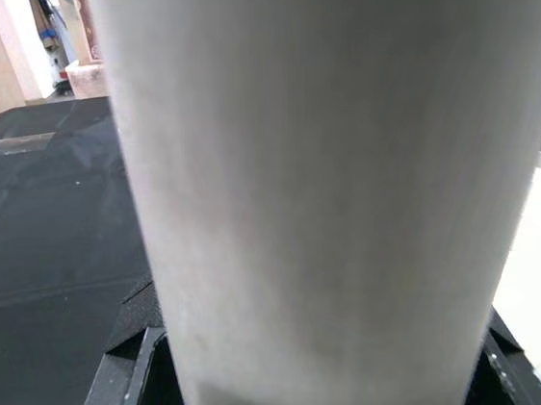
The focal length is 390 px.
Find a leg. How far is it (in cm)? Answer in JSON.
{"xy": [333, 164], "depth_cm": 4.2}
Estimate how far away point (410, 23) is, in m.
0.036
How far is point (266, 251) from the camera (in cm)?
4.8
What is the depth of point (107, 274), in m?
0.305
